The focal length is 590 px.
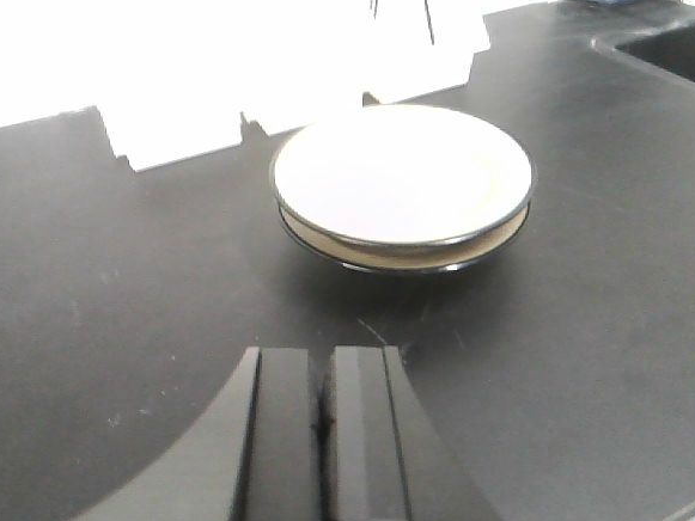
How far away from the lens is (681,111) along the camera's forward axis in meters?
0.700

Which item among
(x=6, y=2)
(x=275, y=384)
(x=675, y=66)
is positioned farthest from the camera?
(x=675, y=66)

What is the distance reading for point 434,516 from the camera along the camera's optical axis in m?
0.077

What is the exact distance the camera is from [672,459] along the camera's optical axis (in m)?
0.374

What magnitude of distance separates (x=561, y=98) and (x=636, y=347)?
1.329ft

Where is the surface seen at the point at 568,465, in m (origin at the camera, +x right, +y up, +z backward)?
(0.134, -0.124, -0.373)

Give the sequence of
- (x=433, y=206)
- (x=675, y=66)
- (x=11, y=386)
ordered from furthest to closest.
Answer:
1. (x=675, y=66)
2. (x=433, y=206)
3. (x=11, y=386)

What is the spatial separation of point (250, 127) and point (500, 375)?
17.88 inches

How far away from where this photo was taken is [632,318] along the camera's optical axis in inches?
18.20

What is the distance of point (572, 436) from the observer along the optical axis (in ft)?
1.272

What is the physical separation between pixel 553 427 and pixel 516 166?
0.717 feet

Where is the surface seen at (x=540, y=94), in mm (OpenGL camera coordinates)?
(242, 209, -753)

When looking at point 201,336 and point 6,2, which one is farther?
point 6,2

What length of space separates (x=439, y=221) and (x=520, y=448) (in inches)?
7.43

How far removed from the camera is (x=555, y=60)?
0.836 m

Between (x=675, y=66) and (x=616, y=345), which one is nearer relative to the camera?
(x=616, y=345)

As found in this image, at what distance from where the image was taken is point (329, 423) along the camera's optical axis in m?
0.100

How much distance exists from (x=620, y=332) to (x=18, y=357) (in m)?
0.456

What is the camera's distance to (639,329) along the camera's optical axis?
1.488ft

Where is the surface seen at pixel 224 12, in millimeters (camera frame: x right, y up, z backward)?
(-157, 316, -741)

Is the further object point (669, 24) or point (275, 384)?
point (669, 24)

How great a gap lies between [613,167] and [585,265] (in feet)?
0.525

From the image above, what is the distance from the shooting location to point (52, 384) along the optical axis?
433 mm
